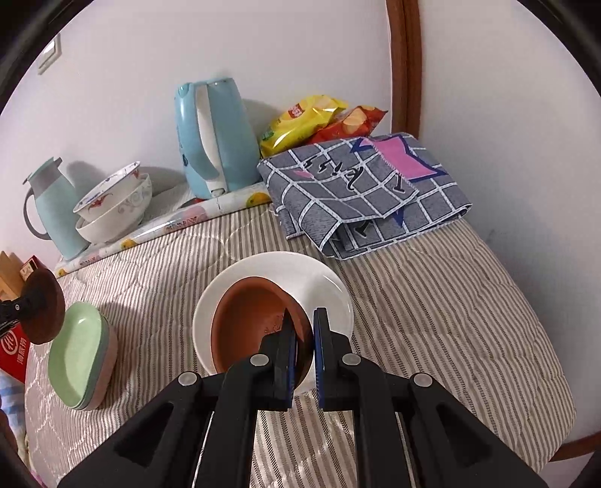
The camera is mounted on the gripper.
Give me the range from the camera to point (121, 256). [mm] 318 millimeters.
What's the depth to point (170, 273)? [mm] 280 millimeters.
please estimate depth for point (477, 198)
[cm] 36.2 centimeters.
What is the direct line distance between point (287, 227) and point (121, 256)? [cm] 30.9 centimeters.
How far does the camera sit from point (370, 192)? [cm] 29.1 centimeters.
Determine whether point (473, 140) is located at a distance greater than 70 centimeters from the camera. Nope.
